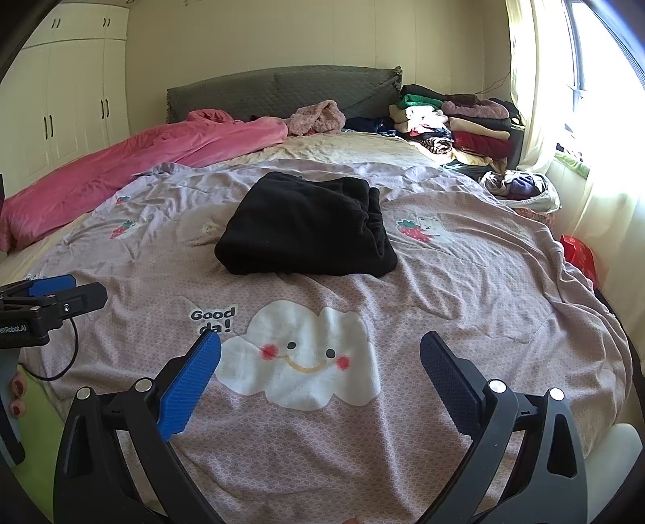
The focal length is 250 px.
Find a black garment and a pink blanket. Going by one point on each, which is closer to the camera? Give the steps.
Black garment: pixel (292, 224), depth ~ 27.5 cm
Pink blanket: pixel (202, 140), depth ~ 88.4 cm
Depths: 27.5 < 88.4
Closer: black garment
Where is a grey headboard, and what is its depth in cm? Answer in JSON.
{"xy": [363, 91], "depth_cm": 167.7}
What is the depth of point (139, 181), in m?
0.676
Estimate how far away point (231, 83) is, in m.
1.664
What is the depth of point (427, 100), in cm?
137.6
